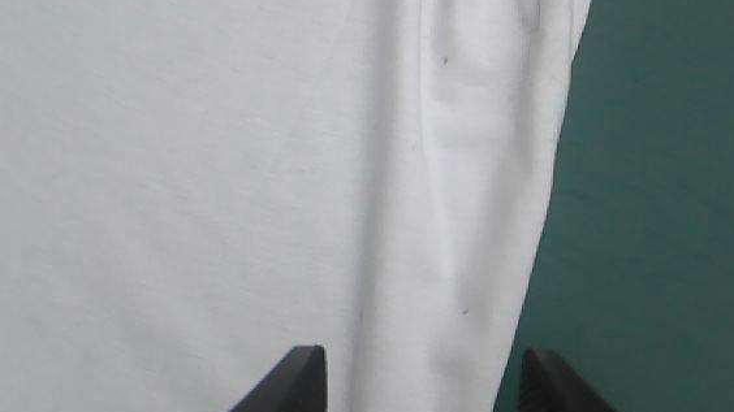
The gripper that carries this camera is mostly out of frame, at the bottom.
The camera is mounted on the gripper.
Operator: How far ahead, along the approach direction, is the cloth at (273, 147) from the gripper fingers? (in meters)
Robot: 0.166 meters.
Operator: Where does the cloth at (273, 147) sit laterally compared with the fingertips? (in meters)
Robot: Left 0.062 meters.
